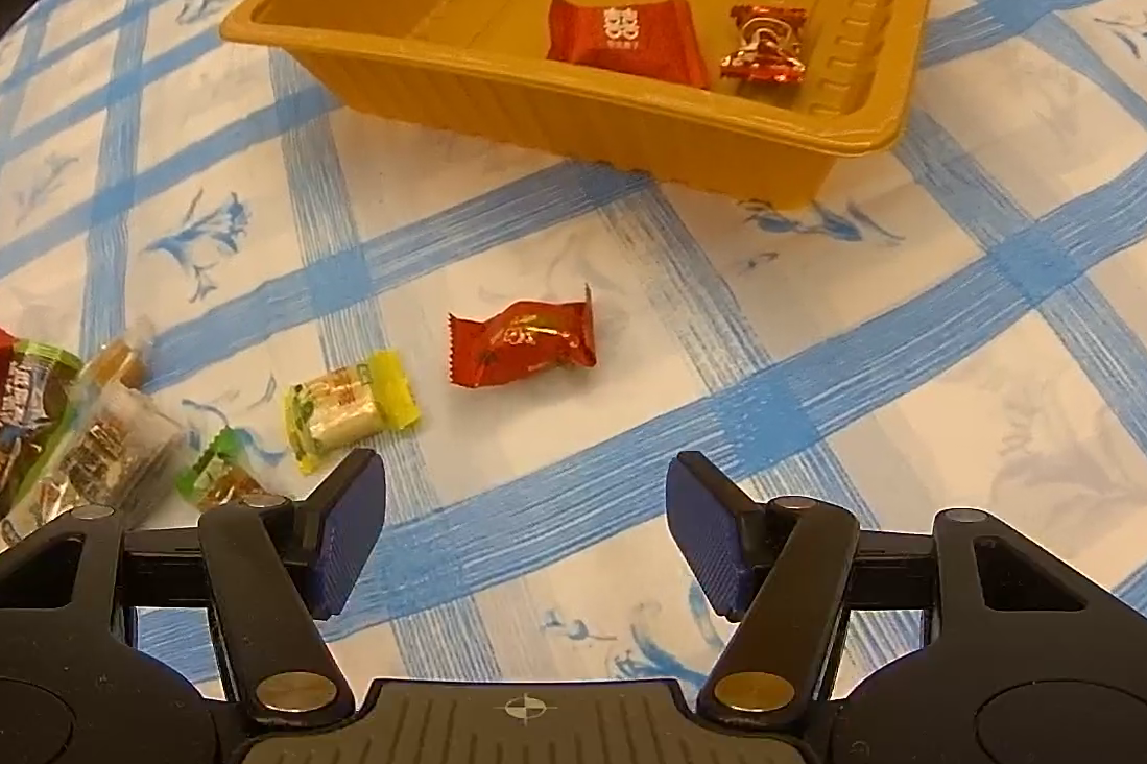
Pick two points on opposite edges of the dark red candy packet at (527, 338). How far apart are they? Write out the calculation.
Actual size ≈ 4.5 cm
Opposite edges: (450, 353), (591, 326)
Size in the image = sqrt((591 - 450)^2 + (353 - 326)^2) = 144 px
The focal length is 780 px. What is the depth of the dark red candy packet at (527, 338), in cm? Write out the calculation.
Distance = focal length * actual size / size in the image = 780 * 4.5 / 144 = 24.4 cm
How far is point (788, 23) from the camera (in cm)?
31.3
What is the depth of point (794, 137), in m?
0.200
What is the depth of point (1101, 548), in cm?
16.8
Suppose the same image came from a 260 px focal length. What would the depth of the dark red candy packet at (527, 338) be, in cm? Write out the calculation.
Distance = focal length * actual size / size in the image = 260 * 4.5 / 144 = 8.1 cm
